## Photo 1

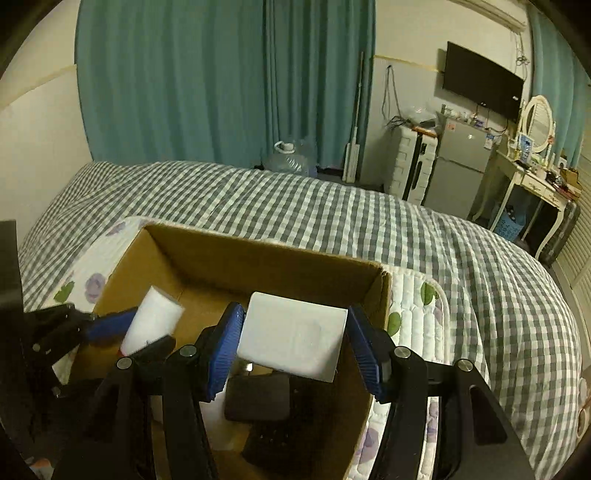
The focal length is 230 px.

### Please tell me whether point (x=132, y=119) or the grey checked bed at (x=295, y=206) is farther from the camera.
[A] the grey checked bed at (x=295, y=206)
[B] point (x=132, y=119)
B

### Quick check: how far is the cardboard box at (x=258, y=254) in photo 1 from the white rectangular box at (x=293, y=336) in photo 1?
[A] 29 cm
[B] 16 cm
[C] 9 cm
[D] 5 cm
C

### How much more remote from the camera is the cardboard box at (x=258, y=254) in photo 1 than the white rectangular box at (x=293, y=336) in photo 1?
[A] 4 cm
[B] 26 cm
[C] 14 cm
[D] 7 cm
D

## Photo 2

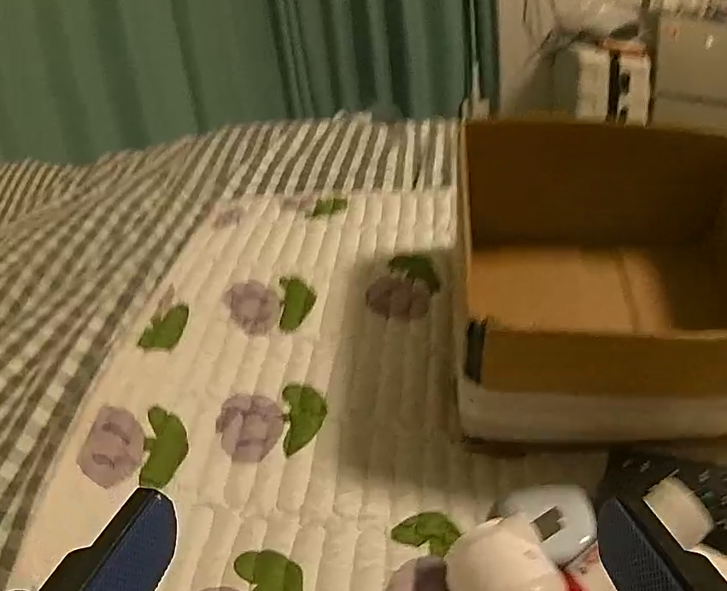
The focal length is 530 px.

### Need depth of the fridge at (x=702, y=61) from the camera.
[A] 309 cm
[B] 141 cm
B

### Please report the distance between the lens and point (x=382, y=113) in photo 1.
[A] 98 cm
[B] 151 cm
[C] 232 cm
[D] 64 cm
B

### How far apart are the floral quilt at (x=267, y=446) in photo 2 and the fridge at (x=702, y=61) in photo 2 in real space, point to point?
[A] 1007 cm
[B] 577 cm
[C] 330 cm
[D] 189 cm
D

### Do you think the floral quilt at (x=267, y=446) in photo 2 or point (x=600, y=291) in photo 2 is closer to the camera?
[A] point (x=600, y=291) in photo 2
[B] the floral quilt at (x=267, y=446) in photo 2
B

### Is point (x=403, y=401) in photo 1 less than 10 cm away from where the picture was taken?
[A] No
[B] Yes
B

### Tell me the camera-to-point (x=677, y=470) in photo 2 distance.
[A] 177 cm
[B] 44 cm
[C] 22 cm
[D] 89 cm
C

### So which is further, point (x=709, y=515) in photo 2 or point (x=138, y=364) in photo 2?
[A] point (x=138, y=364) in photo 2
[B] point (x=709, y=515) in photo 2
A

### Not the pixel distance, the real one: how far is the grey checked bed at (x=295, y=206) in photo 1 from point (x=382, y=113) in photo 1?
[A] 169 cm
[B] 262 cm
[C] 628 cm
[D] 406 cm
A

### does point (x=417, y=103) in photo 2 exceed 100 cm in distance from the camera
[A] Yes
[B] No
A

